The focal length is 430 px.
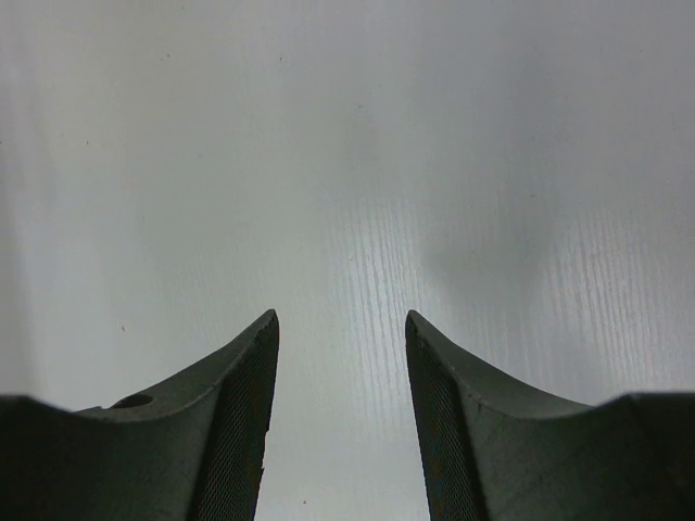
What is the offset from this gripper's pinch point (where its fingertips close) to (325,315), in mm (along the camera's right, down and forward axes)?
(-9, 9, 89)

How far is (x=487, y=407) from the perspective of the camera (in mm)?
67

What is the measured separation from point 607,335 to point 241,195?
201 millimetres

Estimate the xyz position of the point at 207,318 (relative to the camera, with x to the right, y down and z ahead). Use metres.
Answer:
(-0.089, 0.037, 0.276)

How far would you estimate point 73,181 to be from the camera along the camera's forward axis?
315 millimetres

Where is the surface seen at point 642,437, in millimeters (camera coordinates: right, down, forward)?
(24, 14, 34)

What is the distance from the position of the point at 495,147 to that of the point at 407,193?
45 millimetres

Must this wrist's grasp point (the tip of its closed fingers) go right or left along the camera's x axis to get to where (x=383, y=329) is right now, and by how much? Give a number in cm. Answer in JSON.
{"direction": "right", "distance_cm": 2.2}

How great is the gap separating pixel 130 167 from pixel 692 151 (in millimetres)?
308

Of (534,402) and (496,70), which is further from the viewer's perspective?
(496,70)

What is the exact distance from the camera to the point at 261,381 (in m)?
0.114

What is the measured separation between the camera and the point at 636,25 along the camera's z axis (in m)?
0.164

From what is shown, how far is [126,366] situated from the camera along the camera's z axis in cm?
31.6

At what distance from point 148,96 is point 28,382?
0.936ft

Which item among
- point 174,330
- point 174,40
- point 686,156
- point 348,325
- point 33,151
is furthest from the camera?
point 33,151

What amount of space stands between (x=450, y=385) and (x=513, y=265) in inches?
4.94

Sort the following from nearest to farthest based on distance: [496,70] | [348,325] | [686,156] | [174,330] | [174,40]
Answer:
[686,156] < [496,70] < [348,325] < [174,40] < [174,330]

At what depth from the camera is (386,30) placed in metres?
0.204

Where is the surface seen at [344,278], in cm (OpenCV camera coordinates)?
(0.0, 0.9, 23.0)

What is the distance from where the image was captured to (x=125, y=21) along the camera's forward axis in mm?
273

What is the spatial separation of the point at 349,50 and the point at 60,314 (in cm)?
30.7

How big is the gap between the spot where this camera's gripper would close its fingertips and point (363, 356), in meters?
0.089

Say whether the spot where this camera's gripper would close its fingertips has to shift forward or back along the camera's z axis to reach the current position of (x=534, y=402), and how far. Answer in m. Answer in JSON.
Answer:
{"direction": "back", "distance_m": 0.079}

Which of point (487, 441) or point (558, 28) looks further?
point (558, 28)

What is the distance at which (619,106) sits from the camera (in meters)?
0.169

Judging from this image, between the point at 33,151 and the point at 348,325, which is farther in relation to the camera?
the point at 33,151

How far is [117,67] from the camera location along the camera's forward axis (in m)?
0.281
